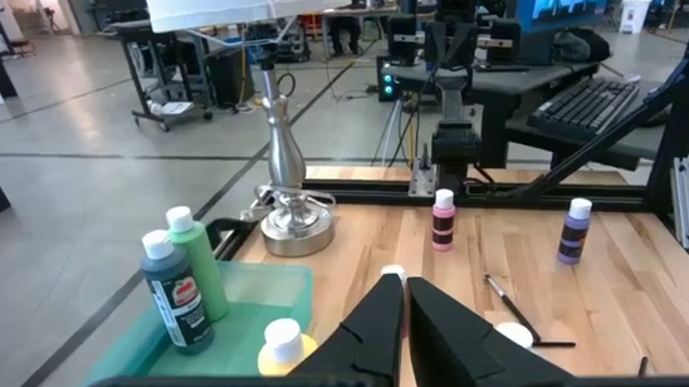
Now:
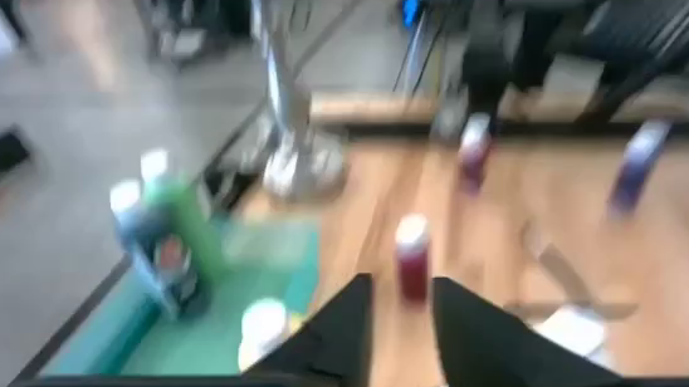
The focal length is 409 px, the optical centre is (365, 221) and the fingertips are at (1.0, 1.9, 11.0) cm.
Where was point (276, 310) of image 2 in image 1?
[293, 326]
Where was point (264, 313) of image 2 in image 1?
[283, 328]
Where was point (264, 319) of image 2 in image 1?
[280, 333]
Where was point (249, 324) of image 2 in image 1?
[267, 337]
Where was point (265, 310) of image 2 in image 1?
[284, 326]
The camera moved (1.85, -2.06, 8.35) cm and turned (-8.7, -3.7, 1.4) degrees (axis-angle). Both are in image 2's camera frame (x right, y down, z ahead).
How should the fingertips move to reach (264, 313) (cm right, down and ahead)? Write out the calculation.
Same point in image 1: (283, 328)
Lens distortion: small
Corrected for the turn = (283, 328) rotated by (8.7, 3.7, -1.4) degrees = (314, 264)
Parallax in x = 314 - 264 = 50 px
Pixels from centre = 314 - 365 = -51 px
Depth = (focal length · move right - pixels from centre · move ahead) / parallax = (409 · 1.85 - (-51) · 8.35) / 50 = (756.65 - (-425.85)) / 50 = 1182.5 / 50 = 23.6 cm
Right of the camera = (x - centre x) · depth / focal length = (264 - 365) · 23.6 / 409 = -5.8 cm
Down from the camera = (y - centre y) · depth / focal length = (313 - 221) · 23.6 / 409 = 5.3 cm
Offset = (right, down, depth) - fingertips = (-5.8, 5.3, 23.6) - (1.0, 1.9, 11.0) = (-6.8, 3.4, 12.6) cm
Between the fingers? no
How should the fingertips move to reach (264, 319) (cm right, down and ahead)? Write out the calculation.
Same point in image 1: (280, 333)
Lens distortion: small
Corrected for the turn = (280, 333) rotated by (8.7, 3.7, -1.4) degrees = (311, 269)
Parallax in y = 269 - 319 = -50 px
Pixels from centre = 269 - 221 = 48 px
Depth = (focal length · move down - pixels from centre · move ahead) / parallax = (409 · (-2.06) - 48 · 8.35) / (-50) = (-842.54 - 400.8) / (-50) = -1243.34 / (-50) = 24.9 cm
Right of the camera = (x - centre x) · depth / focal length = (264 - 365) · 24.9 / 409 = -6.1 cm
Down from the camera = (y - centre y) · depth / focal length = (319 - 221) · 24.9 / 409 = 6.0 cm
Offset = (right, down, depth) - fingertips = (-6.1, 6.0, 24.9) - (1.0, 1.9, 11.0) = (-7.1, 4.1, 13.9) cm
Between the fingers? no
